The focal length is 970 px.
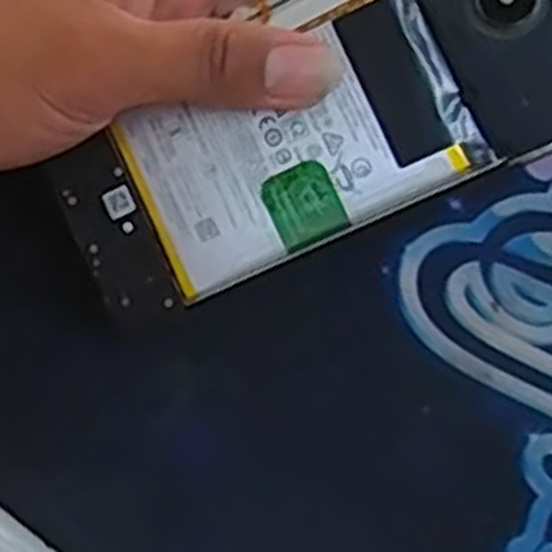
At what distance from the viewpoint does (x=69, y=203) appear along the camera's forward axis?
0.945 ft

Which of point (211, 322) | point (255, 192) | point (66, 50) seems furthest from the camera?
point (211, 322)

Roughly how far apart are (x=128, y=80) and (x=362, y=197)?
73mm

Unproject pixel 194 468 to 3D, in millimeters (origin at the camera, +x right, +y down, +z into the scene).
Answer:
(-27, 62, 321)

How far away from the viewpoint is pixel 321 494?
32.1 cm

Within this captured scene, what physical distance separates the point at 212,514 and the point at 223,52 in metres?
0.15

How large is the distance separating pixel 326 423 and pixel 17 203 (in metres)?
0.12

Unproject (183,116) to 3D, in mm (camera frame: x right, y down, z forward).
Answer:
(-26, -46, 277)

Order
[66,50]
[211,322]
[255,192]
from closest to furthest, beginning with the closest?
[66,50], [255,192], [211,322]

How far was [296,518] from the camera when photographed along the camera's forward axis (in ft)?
1.05

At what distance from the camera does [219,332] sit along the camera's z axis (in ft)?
1.06

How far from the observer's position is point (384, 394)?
0.33 meters

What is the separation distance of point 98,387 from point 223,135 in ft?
0.32

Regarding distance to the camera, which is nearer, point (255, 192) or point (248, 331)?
point (255, 192)

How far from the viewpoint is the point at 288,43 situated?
0.26 meters

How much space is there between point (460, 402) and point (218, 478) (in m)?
0.08

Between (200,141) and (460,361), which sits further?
(460,361)

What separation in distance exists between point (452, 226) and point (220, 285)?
0.301 ft

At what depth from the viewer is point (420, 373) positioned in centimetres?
32.5

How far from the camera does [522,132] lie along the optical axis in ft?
0.86

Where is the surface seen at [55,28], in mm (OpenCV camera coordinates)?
(-56, -63, 240)

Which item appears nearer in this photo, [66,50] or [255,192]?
[66,50]

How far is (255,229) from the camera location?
0.910 feet
